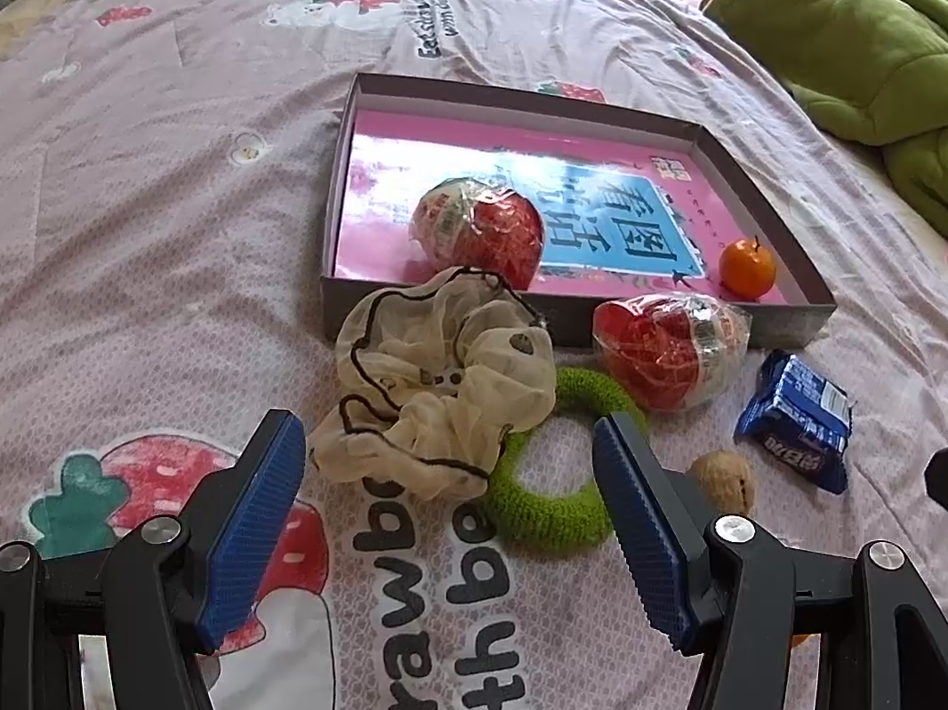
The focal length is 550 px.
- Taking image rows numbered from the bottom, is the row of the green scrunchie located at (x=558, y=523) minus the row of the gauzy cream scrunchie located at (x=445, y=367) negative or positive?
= negative
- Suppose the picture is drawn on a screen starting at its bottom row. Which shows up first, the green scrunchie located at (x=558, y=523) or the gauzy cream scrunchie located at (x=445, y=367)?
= the green scrunchie
